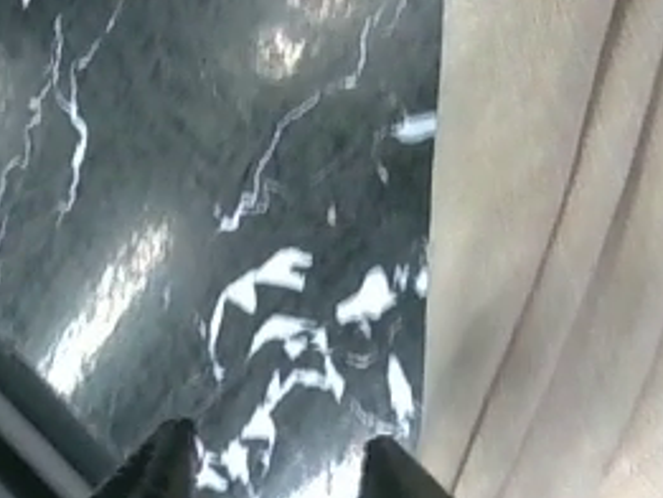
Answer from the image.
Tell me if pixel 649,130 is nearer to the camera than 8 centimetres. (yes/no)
No.
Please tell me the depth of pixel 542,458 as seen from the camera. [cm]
I'd estimate 18.8 centimetres.
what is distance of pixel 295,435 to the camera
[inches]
Close to 8.4 inches.
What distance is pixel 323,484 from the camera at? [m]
It's roughly 0.216 metres from the lens.
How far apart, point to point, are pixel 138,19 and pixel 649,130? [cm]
roughly 9.7 centimetres
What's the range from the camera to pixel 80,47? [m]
Roughly 0.203 metres from the viewpoint.
